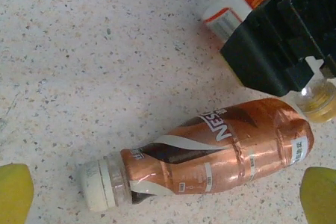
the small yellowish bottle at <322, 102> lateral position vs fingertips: Right: 6 in
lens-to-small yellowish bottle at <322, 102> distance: 10 in
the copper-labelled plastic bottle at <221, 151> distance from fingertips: 4 in
